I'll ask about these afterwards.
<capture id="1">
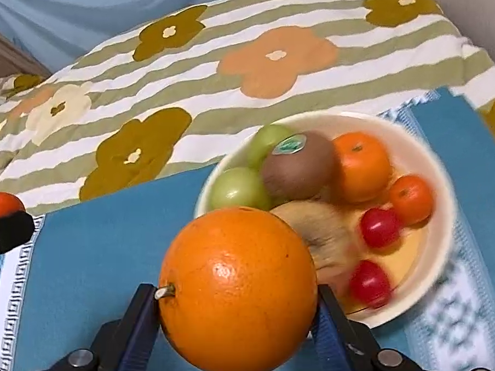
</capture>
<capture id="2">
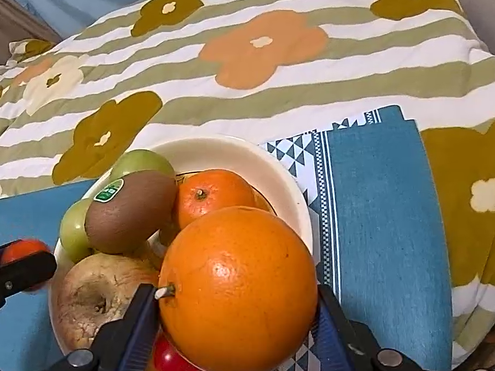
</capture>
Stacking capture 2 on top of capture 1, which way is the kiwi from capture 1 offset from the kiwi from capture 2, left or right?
right
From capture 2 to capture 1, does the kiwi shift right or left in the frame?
right
